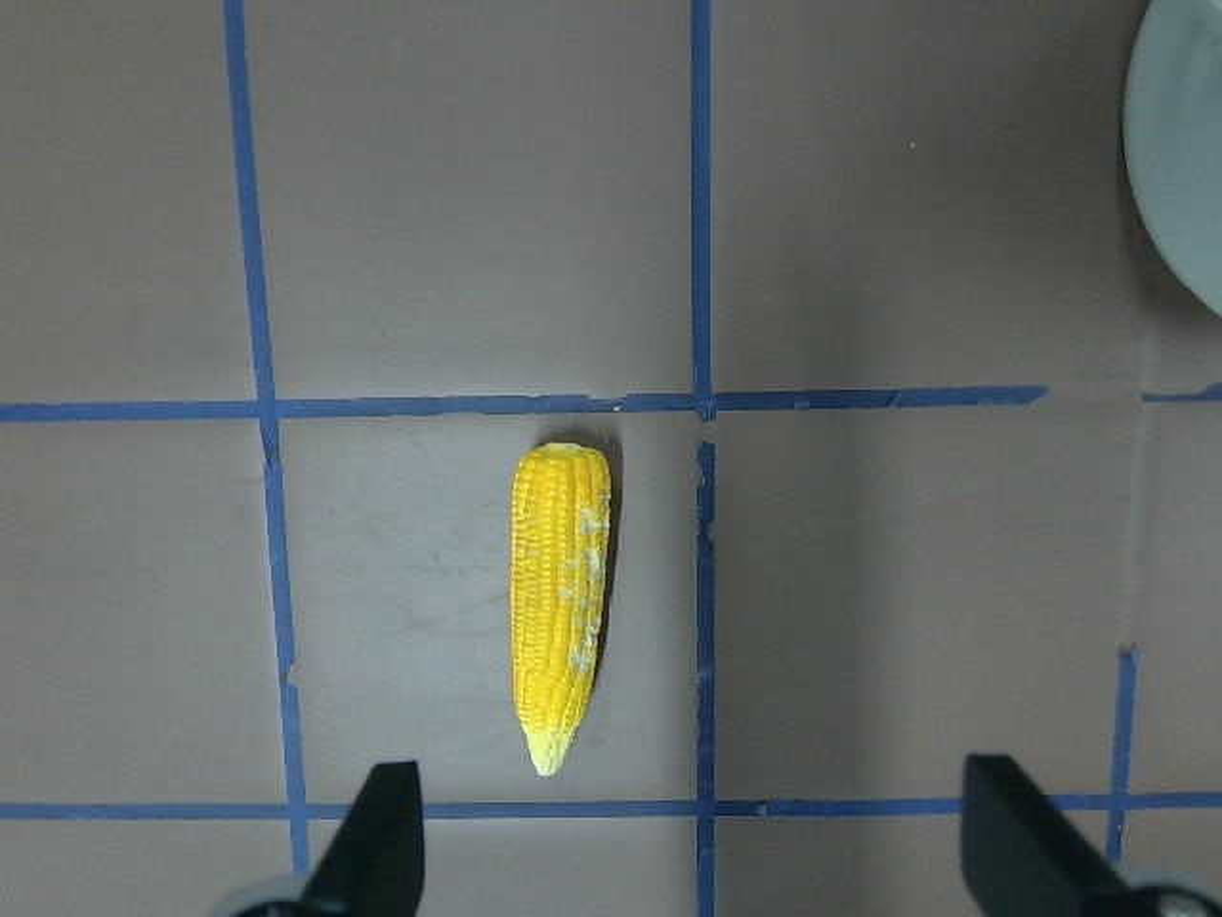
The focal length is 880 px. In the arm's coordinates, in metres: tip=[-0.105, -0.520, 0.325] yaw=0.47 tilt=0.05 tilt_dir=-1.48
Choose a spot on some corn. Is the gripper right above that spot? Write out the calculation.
Corn: pixel (562, 486)
Going straight down, the gripper lands at: (650, 475)
Gap right in the picture ≈ -0.046 m
Gap up in the picture ≈ 0.002 m
Picture right, in the arm's axes = (cos(yaw), sin(yaw)) = (cos(0.47), sin(0.47)) = (0.892, 0.453)
Picture up, in the arm's axes = (-sin(yaw), cos(yaw)) = (-0.453, 0.892)
Move = gap right × picture right + gap up × picture up = -0.046 × (0.892, 0.453) + 0.002 × (-0.453, 0.892) = (-0.042, -0.019) m
Target = tip + move = (-0.105, -0.520) + (-0.042, -0.019) = (-0.147, -0.539) m
Distance to move = √((-0.042)² + (-0.019)²) = 0.046 m
Lined up (within 0.02 m)? 0.046 ≥ 0.02, so no
